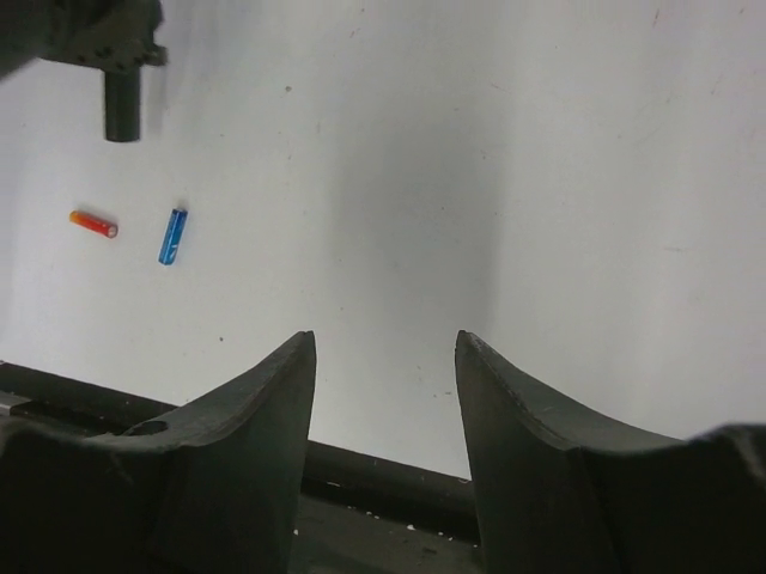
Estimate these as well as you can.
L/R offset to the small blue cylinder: 158 mm left
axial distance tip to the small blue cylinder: 180 mm
